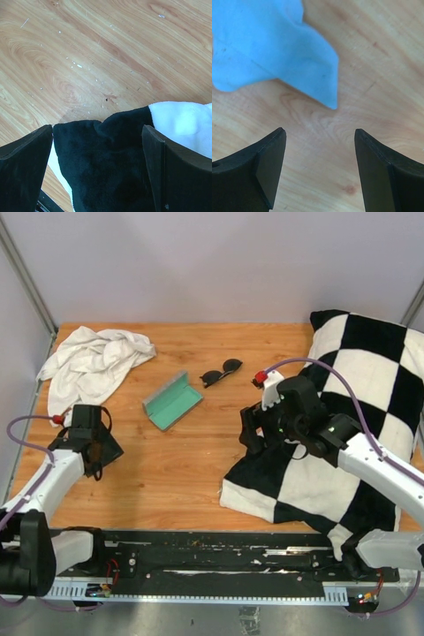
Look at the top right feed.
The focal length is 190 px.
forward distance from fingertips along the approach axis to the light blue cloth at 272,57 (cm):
4.2
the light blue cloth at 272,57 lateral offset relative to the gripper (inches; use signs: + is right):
-1.5
